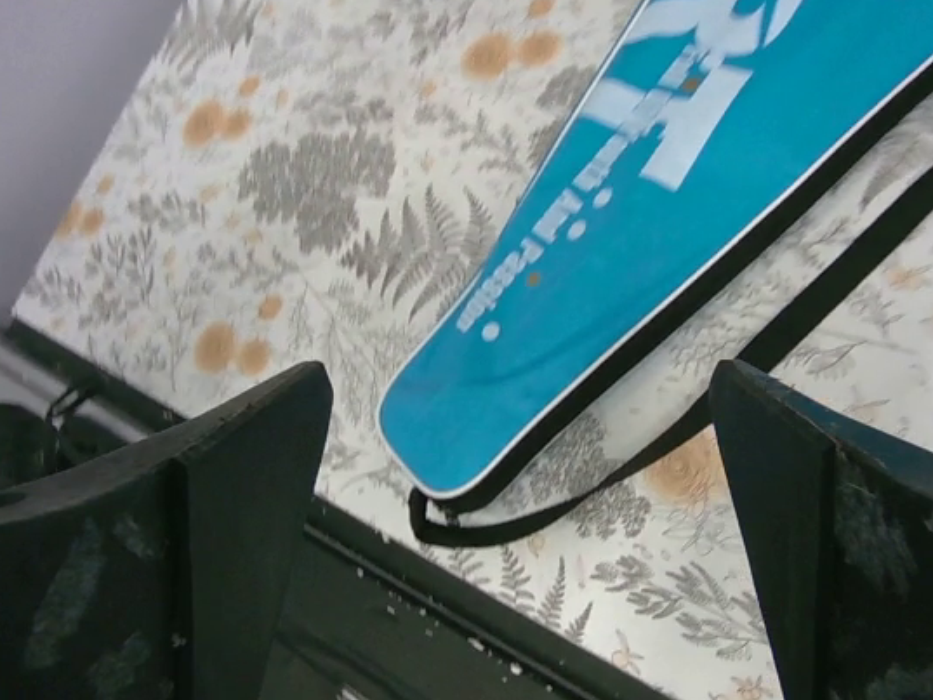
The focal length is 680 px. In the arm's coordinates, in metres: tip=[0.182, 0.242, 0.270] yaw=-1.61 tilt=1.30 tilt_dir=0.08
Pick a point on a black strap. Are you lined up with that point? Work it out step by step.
Black strap: pixel (881, 238)
Going straight down, the gripper lands at: (707, 498)
Error right in the image ≈ 0.109 m
Error up in the image ≈ 0.129 m
Image right, in the arm's axes = (cos(yaw), sin(yaw)) = (cos(-1.61), sin(-1.61)) = (-0.039, -0.999)
Image up, in the arm's axes = (-sin(yaw), cos(yaw)) = (0.999, -0.039)
Move = error right × image right + error up × image up = 0.109 × (-0.039, -0.999) + 0.129 × (0.999, -0.039) = (0.125, -0.114) m
Target = tip + move = (0.182, 0.242) + (0.125, -0.114) = (0.307, 0.128) m
Length of the move = √(0.125² + (-0.114)²) = 0.169 m
Lined up (within 0.02 m)? 0.169 ≥ 0.02, so no
